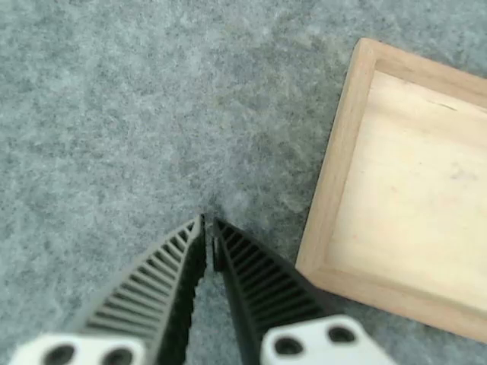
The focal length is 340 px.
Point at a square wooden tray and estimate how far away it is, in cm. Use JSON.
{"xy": [332, 172], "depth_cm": 16.1}
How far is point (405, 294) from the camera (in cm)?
15.5
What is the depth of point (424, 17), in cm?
18.4
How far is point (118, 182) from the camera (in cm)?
16.4
